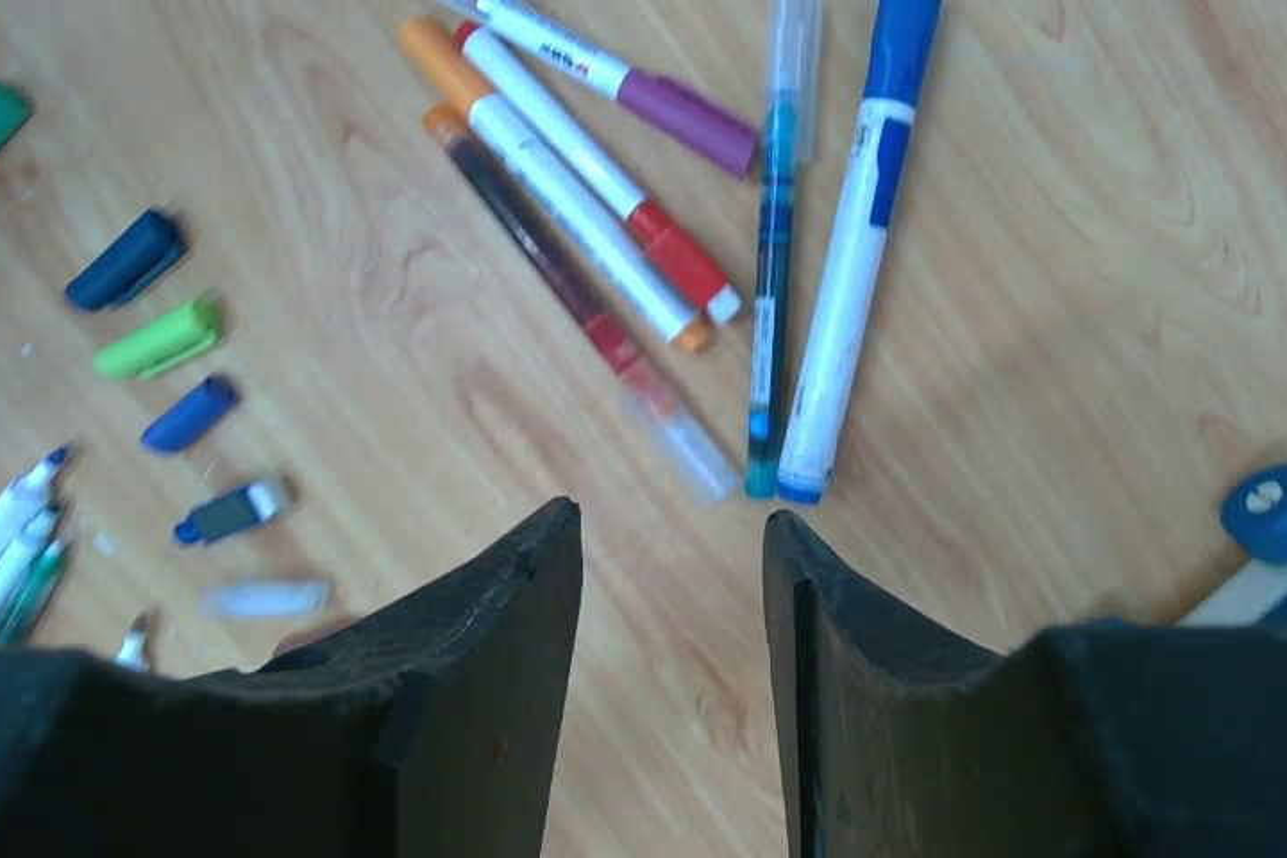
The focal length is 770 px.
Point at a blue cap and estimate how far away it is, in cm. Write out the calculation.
Location: (905, 72)
Edge pixels: (873, 42), (929, 55)
Size in the image = √((929 - 873)² + (55 - 42)²) = 57 px
Actual size ≈ 1.5 cm
Distance = focal length · actual size / size in the image = 770 · 1.5 / 57 = 20.3 cm
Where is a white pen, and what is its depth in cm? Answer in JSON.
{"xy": [25, 496], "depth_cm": 25.7}
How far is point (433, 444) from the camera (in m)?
0.247
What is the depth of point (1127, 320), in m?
0.217
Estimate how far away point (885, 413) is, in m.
0.229
